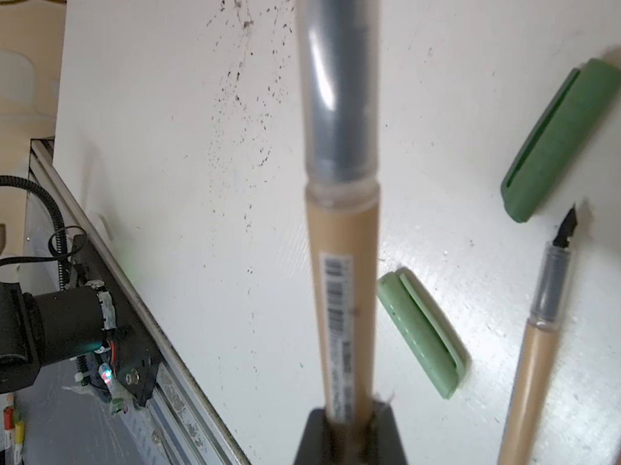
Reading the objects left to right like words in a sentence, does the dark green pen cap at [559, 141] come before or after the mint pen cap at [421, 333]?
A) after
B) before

A

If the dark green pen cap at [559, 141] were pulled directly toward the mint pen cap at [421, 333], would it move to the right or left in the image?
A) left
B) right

A

